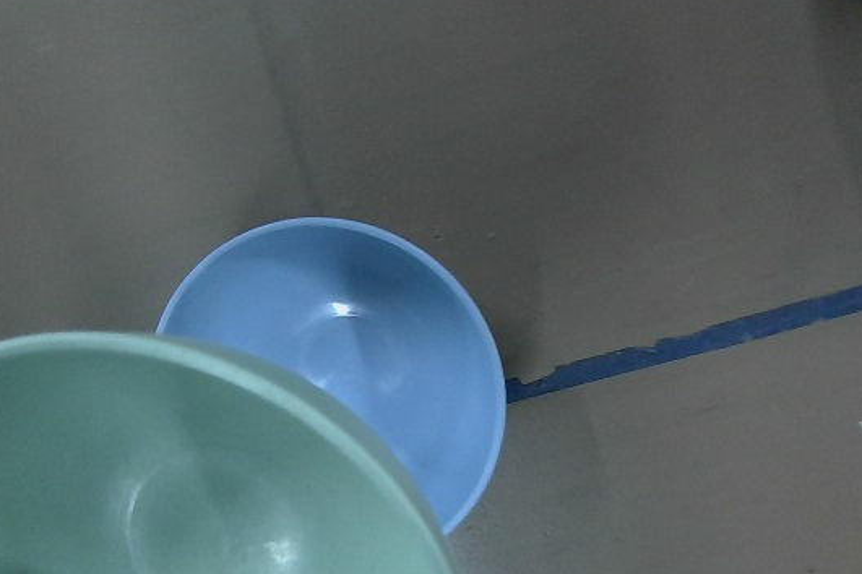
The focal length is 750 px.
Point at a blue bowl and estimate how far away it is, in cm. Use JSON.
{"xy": [336, 302], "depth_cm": 30.7}
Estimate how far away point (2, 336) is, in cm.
34.5
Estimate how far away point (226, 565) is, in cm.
20.1
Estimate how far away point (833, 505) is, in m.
0.310
